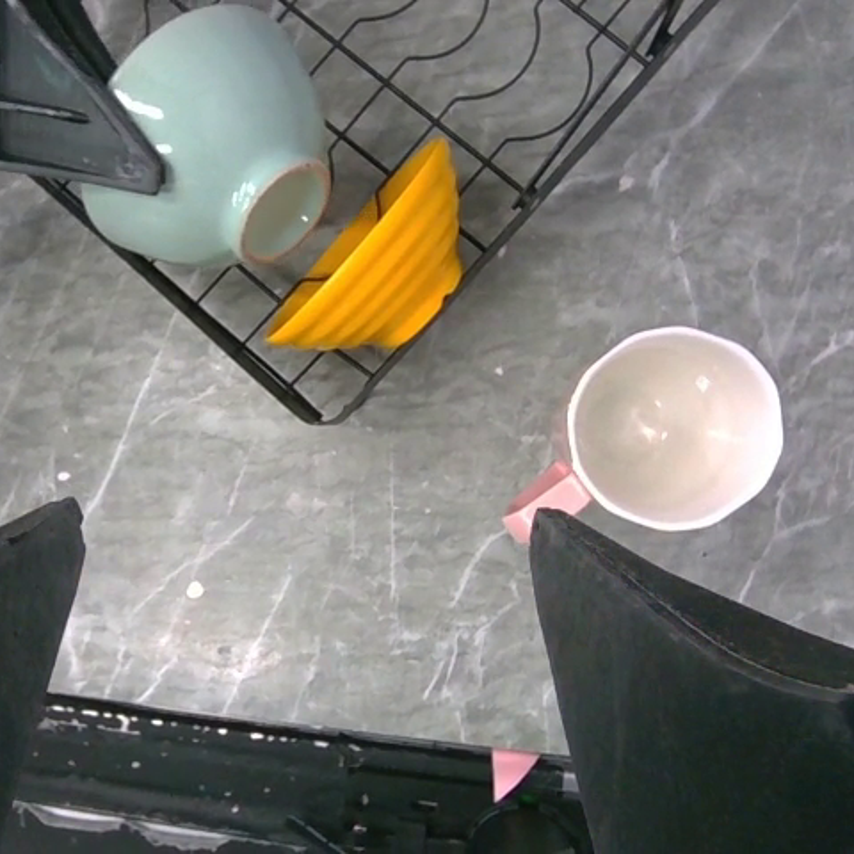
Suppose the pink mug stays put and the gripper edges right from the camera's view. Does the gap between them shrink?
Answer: yes
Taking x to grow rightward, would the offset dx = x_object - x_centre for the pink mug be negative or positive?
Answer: positive
